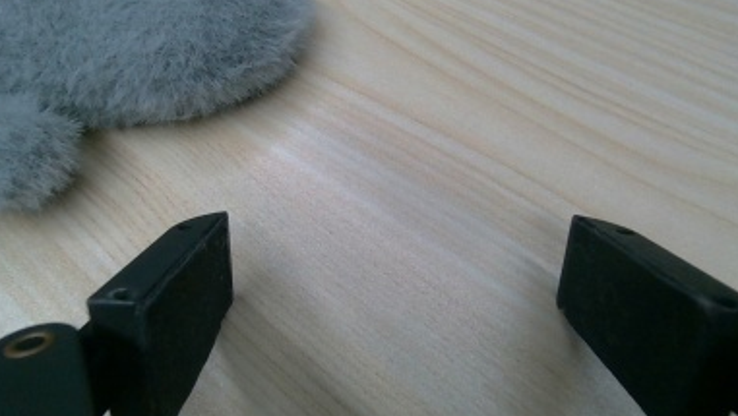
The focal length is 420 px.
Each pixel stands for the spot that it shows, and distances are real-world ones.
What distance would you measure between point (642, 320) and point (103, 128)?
14.4 cm

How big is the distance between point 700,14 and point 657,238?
102mm

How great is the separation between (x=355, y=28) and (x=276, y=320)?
10.6 centimetres

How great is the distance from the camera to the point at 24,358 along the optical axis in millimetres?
51

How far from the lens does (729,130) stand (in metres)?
0.132

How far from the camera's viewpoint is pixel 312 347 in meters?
0.098

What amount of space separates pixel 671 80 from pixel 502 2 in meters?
0.063

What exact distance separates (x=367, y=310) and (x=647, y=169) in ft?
0.301

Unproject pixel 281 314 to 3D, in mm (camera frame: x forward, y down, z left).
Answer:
(101, 26, 21)

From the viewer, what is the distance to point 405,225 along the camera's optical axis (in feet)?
0.372

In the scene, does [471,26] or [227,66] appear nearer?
[227,66]

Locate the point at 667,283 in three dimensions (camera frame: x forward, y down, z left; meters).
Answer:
(0.064, 0.011, -0.044)

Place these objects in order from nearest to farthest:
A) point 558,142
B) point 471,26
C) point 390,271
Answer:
1. point 390,271
2. point 558,142
3. point 471,26

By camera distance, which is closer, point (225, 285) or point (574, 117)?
point (225, 285)

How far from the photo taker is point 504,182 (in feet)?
0.396

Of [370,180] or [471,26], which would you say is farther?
[471,26]

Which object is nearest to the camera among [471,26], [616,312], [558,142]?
[616,312]

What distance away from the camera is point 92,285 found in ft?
0.336

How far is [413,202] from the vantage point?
0.384 feet

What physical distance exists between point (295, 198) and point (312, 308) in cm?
3.1

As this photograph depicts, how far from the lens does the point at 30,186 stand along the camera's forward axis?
0.357 feet

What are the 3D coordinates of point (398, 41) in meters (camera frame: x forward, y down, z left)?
(0.148, -0.059, -0.010)

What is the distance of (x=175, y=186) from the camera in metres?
0.117
